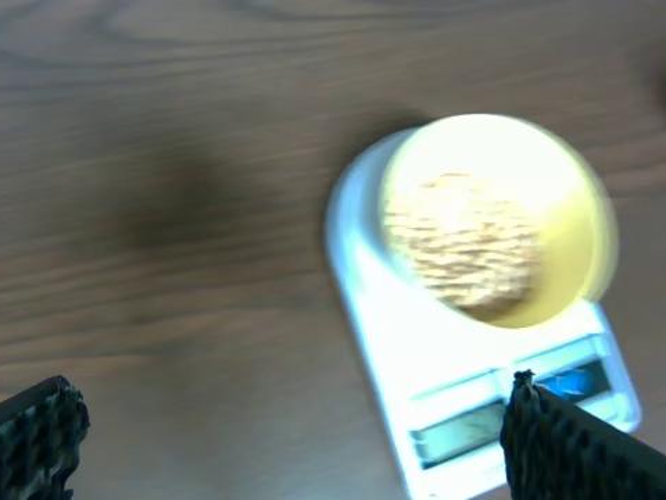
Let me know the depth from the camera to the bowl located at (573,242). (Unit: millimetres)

I'd say 263mm.

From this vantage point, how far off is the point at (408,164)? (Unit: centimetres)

That's 25.1cm.

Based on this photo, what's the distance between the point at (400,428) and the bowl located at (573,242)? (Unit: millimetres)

144mm or so.

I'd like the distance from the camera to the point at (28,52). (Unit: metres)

Estimated at 0.309m.

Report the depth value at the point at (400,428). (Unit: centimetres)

Around 25.9cm.

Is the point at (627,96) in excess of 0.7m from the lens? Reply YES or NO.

NO.

